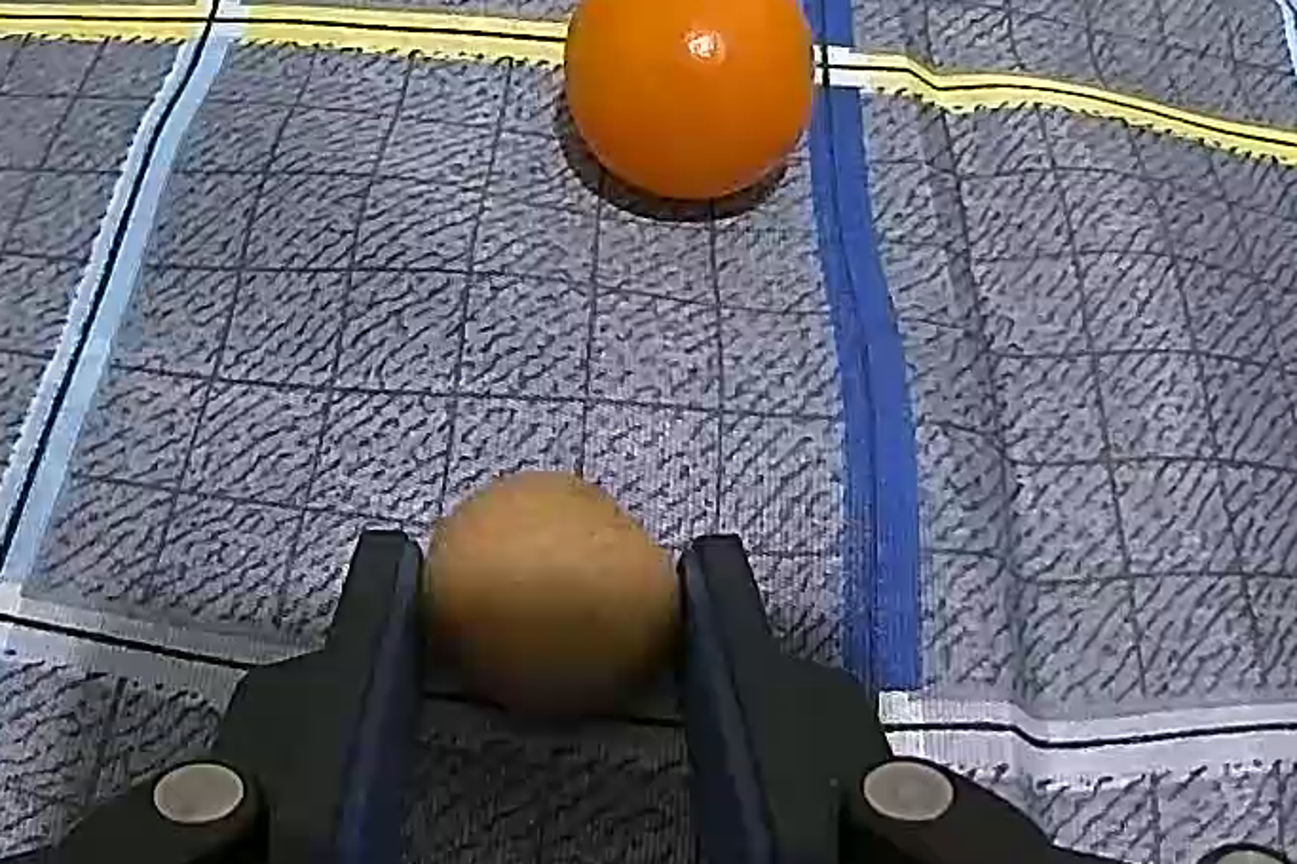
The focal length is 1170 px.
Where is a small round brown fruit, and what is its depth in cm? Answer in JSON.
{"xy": [547, 589], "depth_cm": 10.7}
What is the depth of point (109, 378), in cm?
14.7
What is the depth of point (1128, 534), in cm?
13.1
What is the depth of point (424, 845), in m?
0.109
